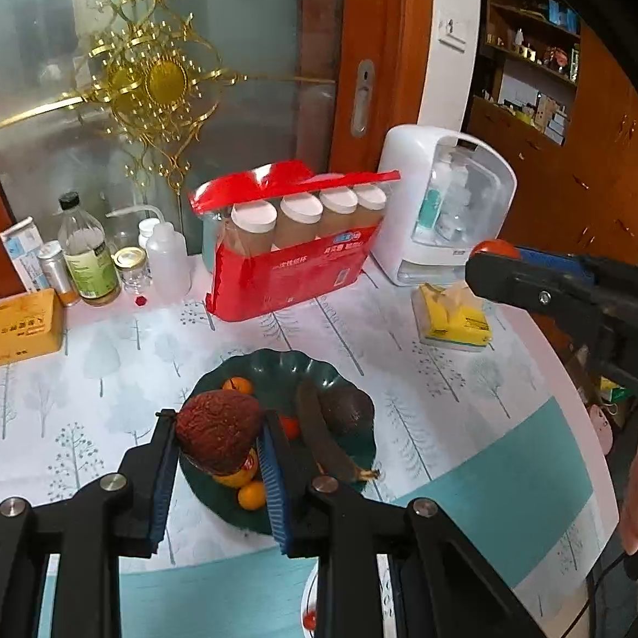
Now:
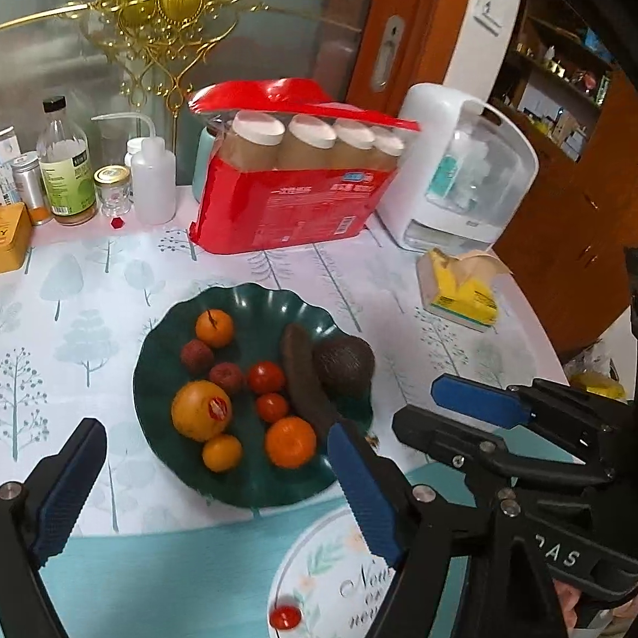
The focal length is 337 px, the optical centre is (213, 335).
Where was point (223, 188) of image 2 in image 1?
[230, 271]
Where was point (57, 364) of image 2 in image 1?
[108, 434]
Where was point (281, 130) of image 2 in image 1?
[274, 214]
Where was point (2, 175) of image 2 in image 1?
[28, 263]
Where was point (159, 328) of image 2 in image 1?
[191, 397]
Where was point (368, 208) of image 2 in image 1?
[363, 253]
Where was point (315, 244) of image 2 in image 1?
[317, 298]
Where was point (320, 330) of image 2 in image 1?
[326, 383]
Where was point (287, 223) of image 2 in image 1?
[290, 288]
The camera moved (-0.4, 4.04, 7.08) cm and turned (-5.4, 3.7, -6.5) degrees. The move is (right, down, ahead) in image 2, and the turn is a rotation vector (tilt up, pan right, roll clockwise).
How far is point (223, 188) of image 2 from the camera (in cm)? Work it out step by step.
In image 1: (230, 271)
Lens distortion: too large to triangulate
Estimated depth ≈ 34.1 cm
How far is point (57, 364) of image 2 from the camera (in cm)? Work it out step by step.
In image 1: (108, 434)
Lens distortion: too large to triangulate
Estimated depth ≈ 33.4 cm
